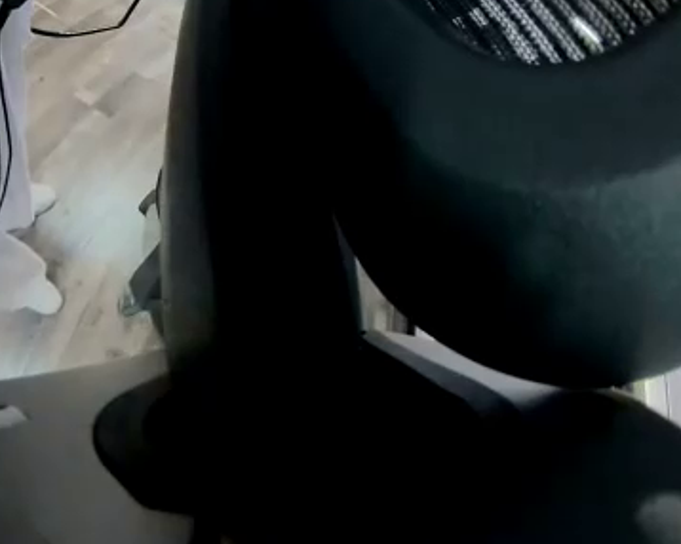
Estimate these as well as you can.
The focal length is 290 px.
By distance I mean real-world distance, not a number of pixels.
distance from point <86, 278> to point <105, 92> ... 30.3 inches
lens-to-point <156, 71> distance ... 36.9 inches
point <105, 92> depth ... 31.0 inches
Euclidean distance point <78, 44> to point <63, 347> ... 49.7 inches
point <56, 136> distance from point <48, 219> ... 13.0 inches
point <63, 347> z distance from camera ... 26.2 inches
